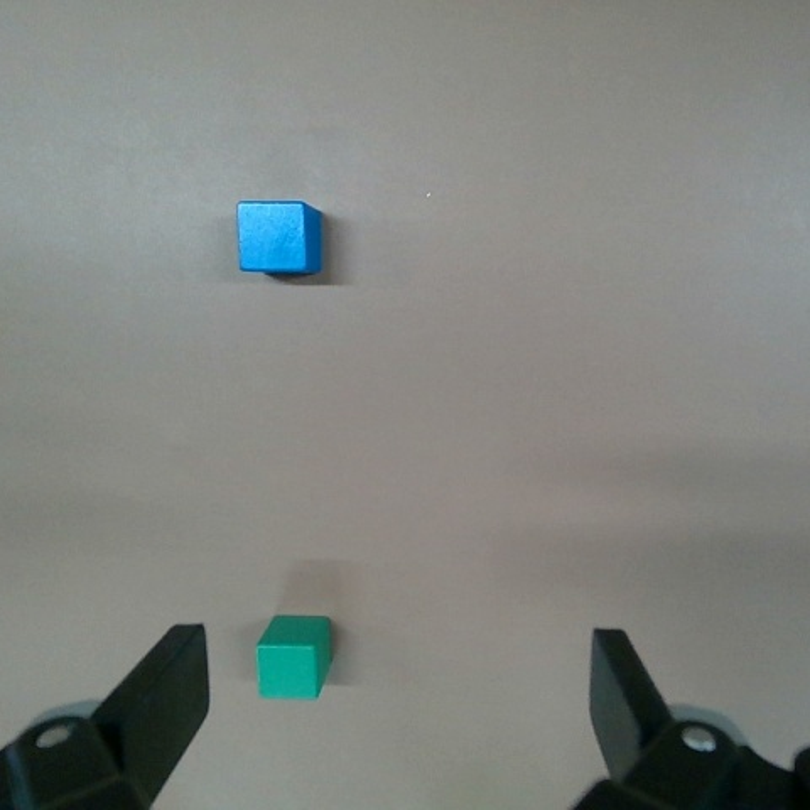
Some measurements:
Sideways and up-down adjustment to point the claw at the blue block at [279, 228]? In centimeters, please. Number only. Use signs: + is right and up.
-10.8, +15.1
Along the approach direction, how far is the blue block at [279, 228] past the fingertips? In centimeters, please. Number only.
32.1
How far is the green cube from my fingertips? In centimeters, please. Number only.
40.9
